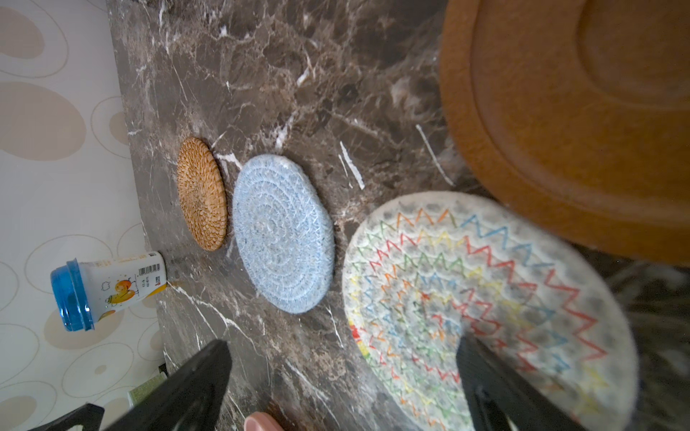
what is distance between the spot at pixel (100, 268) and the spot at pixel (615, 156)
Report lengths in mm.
495 millimetres
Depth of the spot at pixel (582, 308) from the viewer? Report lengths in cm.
7.1 centimetres
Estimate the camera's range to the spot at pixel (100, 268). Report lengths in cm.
33.2 centimetres
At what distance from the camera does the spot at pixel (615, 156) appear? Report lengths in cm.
6.5 centimetres
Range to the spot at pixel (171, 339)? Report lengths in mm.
456 millimetres
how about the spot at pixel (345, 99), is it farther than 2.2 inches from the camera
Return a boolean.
true
